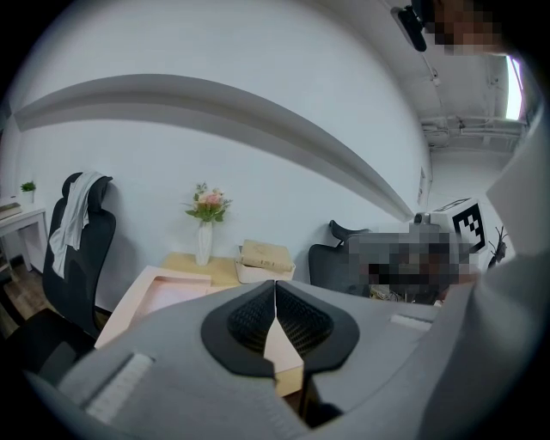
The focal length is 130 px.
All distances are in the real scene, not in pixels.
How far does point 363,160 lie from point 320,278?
0.805 meters

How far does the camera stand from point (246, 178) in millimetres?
630

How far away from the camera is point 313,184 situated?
2.578 ft

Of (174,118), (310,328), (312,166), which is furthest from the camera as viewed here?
(312,166)

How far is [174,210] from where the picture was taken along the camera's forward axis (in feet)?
1.739

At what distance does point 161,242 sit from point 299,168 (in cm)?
85.5

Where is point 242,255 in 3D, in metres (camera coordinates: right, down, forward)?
(-0.136, 0.152, 0.504)

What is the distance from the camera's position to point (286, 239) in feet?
2.635

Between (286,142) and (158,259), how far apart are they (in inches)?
37.43

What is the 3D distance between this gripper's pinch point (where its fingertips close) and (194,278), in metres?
0.437

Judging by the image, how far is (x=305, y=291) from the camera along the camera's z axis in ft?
0.280

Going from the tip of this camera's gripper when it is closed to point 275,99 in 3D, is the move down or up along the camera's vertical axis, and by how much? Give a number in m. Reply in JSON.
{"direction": "up", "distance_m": 0.551}

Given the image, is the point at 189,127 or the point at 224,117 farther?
the point at 224,117

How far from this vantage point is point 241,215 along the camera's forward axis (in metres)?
0.665

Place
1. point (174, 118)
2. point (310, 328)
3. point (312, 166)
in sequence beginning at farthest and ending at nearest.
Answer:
point (312, 166), point (174, 118), point (310, 328)

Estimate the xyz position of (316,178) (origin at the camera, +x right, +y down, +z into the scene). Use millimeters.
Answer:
(256, -255, 785)

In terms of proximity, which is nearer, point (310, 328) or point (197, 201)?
point (310, 328)

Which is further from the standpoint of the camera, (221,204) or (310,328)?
(221,204)

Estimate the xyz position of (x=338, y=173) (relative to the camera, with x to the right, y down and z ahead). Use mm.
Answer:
(439, -322, 846)

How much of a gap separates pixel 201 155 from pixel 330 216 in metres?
0.885

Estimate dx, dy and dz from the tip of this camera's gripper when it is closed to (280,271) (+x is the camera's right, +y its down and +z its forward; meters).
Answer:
(0.011, 0.190, 0.459)

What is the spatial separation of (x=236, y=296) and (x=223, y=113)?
0.751 meters

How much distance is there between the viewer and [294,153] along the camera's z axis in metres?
0.692

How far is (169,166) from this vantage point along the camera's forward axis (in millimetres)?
478

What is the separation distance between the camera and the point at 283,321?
0.308 ft

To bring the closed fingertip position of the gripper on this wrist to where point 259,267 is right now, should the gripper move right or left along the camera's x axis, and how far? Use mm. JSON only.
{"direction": "left", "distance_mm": 82}

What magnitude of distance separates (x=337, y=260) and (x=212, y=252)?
799mm
